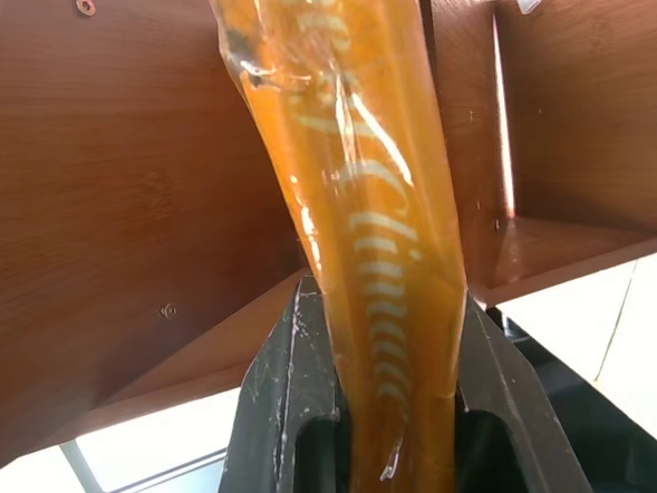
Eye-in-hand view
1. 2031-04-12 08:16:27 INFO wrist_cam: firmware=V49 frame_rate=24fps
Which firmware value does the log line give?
Firmware V49
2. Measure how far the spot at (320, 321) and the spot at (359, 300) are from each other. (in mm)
16 millimetres
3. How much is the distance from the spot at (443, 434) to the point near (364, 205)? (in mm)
34 millimetres
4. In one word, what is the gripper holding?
Package
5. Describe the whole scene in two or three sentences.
A dark gripper is closed around a shiny orange plastic package with pale lettering on it. Behind it are reddish-brown wooden panels that look like part of a shelf or cabinet. Bright white areas show beyond the wood along the lower edges.
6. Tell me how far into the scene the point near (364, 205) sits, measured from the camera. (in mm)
59 millimetres
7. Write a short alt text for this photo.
A dark gripper holds a glossy orange package in front of reddish-brown wooden panels.
